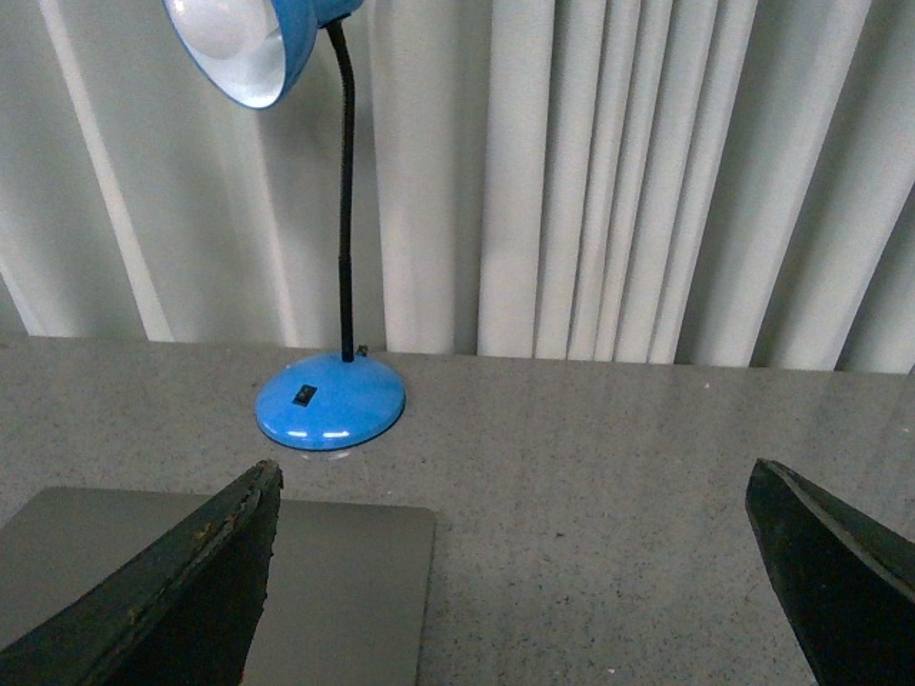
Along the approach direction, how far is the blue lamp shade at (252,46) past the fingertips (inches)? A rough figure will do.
13 inches
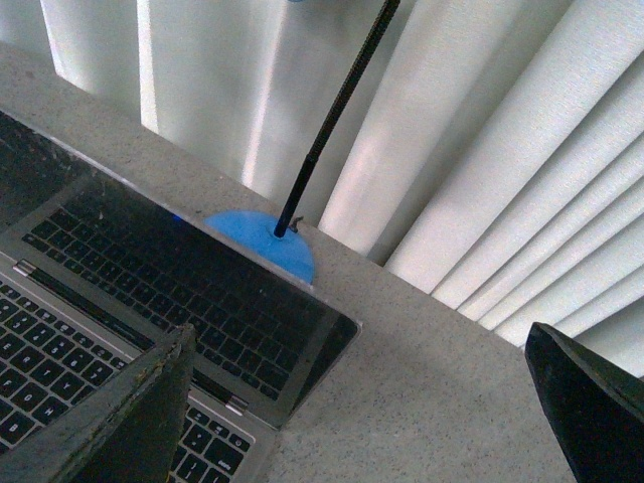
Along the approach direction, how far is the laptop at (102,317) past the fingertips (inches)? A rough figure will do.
8 inches
